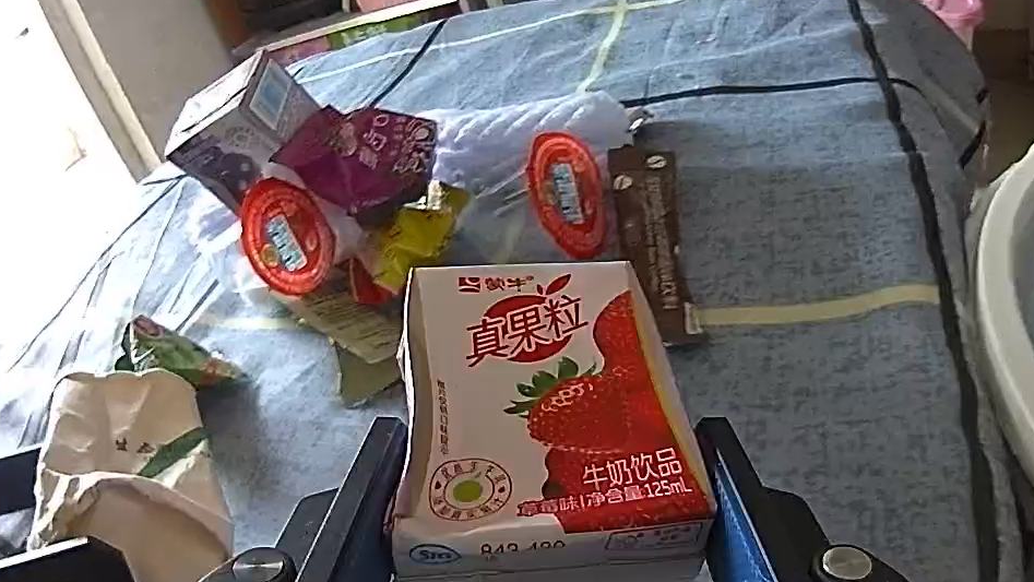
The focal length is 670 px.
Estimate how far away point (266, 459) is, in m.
0.214
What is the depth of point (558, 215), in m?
0.228
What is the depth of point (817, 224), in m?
0.221
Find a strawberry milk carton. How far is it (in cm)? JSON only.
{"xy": [558, 493], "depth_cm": 10.0}
